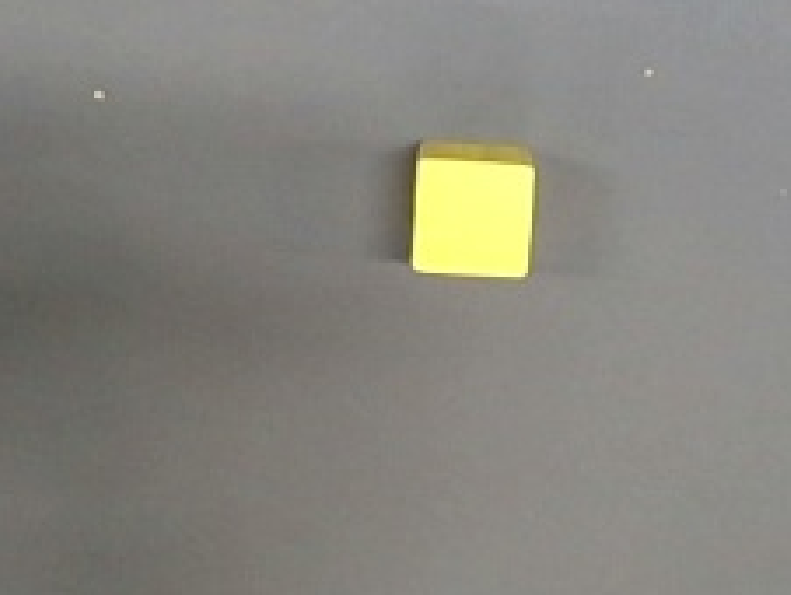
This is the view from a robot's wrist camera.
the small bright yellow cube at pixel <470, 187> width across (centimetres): 4.9
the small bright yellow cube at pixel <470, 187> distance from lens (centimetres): 56.3
